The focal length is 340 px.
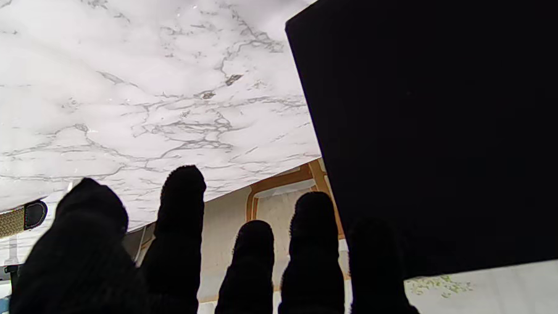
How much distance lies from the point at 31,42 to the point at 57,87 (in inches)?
1.66

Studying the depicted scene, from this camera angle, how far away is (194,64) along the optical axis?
0.21m

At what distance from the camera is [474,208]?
0.14 metres

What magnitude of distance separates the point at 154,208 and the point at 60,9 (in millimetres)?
472

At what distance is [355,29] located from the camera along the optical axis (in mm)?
173

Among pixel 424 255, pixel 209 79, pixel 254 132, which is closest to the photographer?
pixel 424 255

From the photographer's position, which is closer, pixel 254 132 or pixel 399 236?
pixel 399 236

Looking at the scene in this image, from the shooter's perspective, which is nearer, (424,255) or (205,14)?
(424,255)

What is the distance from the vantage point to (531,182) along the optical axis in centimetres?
13.4

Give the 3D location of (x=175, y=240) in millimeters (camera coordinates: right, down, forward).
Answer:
(-40, 32, 123)

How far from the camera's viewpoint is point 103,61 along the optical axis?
181 millimetres

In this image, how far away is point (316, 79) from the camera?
181mm

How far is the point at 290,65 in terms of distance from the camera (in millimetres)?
243

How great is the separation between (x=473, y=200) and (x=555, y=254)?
0.098ft

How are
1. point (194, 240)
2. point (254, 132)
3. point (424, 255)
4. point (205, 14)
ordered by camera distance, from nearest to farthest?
point (194, 240) < point (424, 255) < point (205, 14) < point (254, 132)

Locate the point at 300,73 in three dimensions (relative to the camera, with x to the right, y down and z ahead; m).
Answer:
(0.011, -0.045, 0.187)

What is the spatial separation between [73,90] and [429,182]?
0.20 m

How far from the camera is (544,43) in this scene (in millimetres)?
137

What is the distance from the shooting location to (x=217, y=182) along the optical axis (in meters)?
0.50

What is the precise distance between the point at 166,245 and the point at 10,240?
1.983 ft

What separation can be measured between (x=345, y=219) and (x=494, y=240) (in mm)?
55

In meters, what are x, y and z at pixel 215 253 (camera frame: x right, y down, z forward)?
(-0.129, 0.196, 0.661)

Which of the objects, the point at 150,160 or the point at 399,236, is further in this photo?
the point at 150,160
